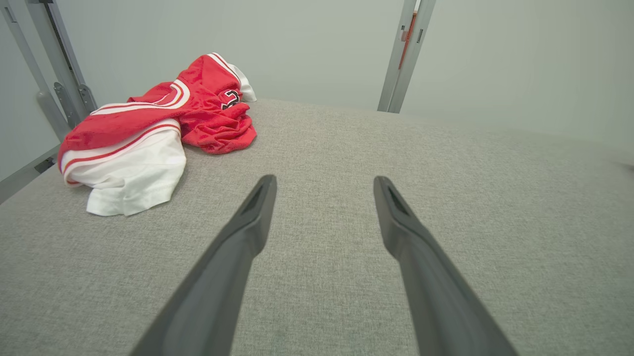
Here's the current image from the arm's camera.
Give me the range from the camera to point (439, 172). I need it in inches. 12.0 in
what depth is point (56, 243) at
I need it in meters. 0.188 m
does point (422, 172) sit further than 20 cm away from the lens yes
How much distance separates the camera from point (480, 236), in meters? 0.230 m
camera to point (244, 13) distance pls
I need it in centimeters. 65.3 cm
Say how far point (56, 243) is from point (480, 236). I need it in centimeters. 37.8 cm
